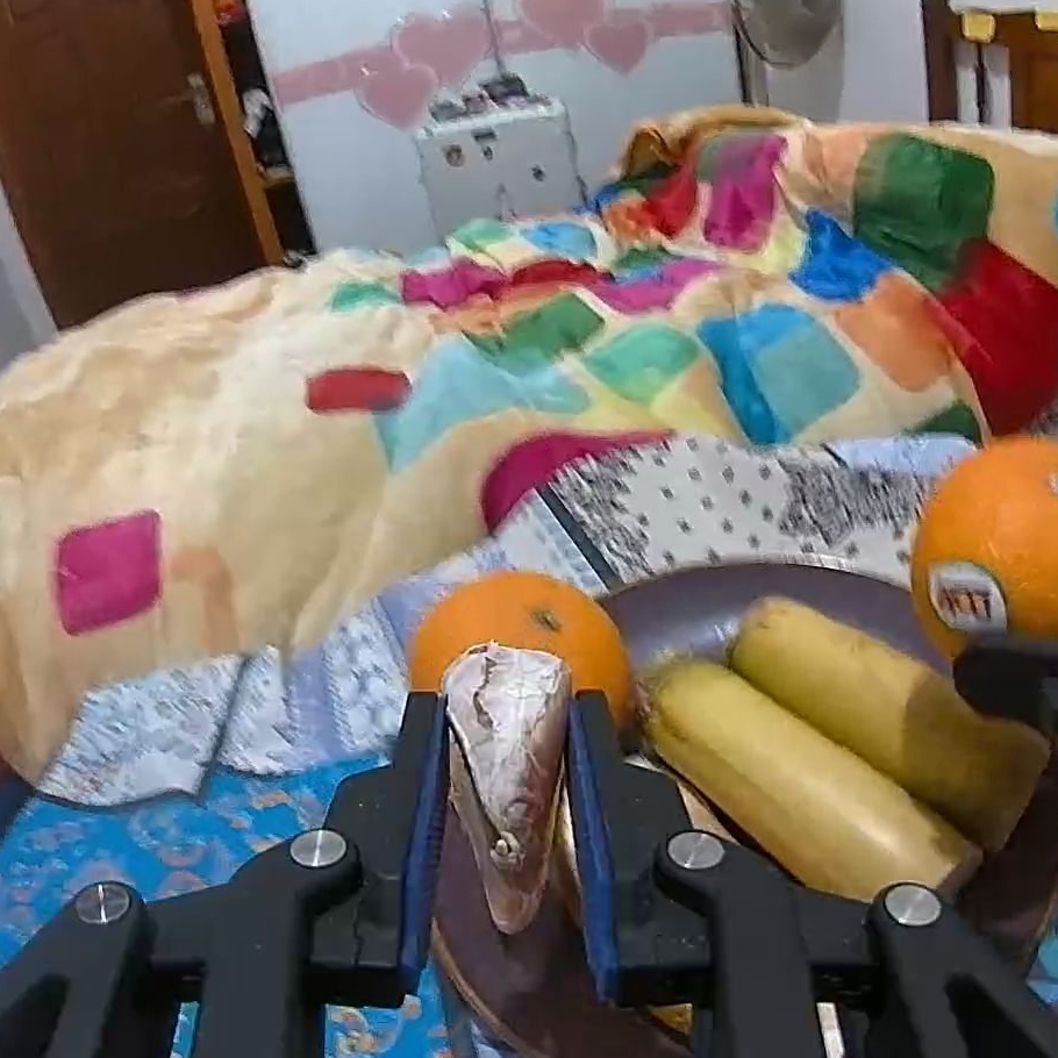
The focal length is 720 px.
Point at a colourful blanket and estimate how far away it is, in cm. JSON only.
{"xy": [194, 478], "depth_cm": 47.4}
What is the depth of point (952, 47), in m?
1.070
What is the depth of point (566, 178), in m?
1.506
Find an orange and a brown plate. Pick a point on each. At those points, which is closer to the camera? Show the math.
Orange: at (517, 608), depth ≈ 20.3 cm
Brown plate: at (523, 986), depth ≈ 15.6 cm
Depths: 15.6 < 20.3
Closer to the camera: brown plate
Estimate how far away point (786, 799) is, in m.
0.163
